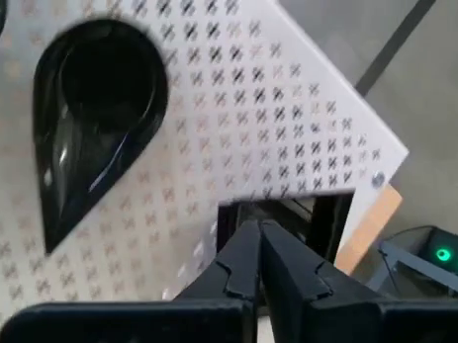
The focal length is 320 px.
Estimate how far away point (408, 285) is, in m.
1.34
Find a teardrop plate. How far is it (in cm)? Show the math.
Position in the image: (92, 125)
Opposite edges: (33, 135), (153, 135)
Apparent size = 153 - 33 = 120 px
Physical size ≈ 4.7 cm
Depth = focal length · physical size / apparent size = 320 · 4.7 / 120 = 12.5 cm
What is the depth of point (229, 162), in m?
0.18
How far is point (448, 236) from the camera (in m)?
1.51
